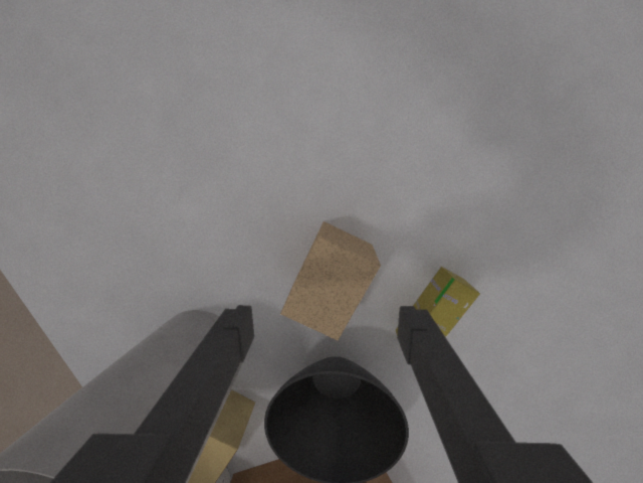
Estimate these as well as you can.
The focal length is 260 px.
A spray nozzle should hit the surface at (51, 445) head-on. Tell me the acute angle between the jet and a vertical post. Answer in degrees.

89

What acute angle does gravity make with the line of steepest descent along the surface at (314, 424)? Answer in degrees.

32

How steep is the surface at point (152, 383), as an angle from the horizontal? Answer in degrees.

88

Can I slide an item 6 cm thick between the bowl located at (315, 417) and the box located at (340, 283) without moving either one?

no

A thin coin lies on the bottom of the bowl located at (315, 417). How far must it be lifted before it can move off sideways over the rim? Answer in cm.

6

